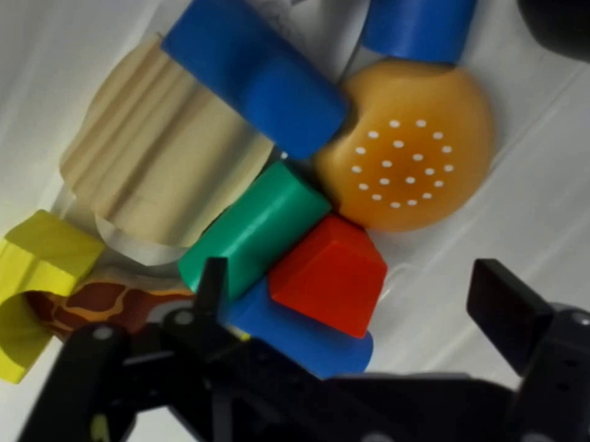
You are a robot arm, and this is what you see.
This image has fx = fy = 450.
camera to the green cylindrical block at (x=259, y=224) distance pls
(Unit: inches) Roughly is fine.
7 in
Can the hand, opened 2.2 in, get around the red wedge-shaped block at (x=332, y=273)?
yes
